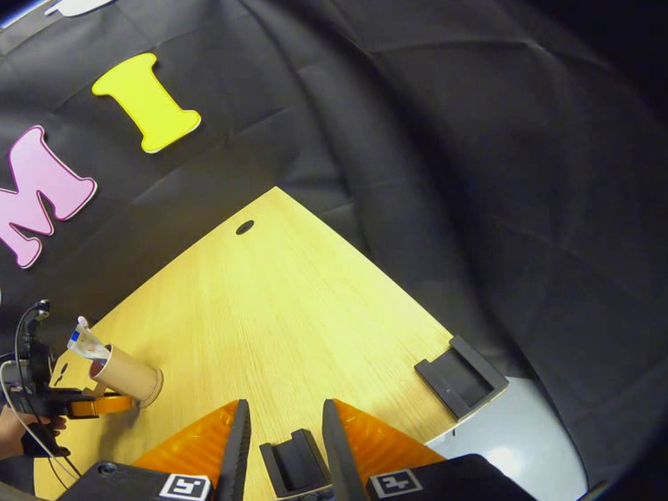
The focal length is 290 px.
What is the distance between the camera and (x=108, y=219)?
22.49 inches

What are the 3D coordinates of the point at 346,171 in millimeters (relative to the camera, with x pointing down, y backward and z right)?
(-224, -692, 36)

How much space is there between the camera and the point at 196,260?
2.089 feet

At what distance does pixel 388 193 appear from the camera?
2.135ft

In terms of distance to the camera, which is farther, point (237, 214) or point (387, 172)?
point (237, 214)

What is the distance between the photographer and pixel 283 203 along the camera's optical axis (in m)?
0.63

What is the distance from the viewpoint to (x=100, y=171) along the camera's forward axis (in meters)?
0.51

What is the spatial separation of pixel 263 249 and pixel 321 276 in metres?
0.18

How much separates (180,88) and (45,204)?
19.00 inches

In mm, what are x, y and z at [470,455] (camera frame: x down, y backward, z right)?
(74, -65, 52)

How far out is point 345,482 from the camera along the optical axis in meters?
0.06

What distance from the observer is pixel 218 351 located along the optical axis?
35.0cm

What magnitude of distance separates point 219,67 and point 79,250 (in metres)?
0.67

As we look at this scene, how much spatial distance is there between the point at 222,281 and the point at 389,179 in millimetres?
435

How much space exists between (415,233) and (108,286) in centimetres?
87.3

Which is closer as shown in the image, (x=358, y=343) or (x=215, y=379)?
(x=358, y=343)

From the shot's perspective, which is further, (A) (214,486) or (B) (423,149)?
(B) (423,149)

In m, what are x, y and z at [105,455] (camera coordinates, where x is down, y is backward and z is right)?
(0.398, -0.246, -0.374)

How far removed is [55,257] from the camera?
0.51m

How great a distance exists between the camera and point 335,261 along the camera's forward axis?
0.37 m

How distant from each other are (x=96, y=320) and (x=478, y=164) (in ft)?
3.71

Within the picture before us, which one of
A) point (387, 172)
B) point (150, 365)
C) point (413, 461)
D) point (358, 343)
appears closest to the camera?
point (413, 461)

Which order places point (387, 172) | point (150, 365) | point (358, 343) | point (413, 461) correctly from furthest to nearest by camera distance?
point (387, 172)
point (150, 365)
point (358, 343)
point (413, 461)
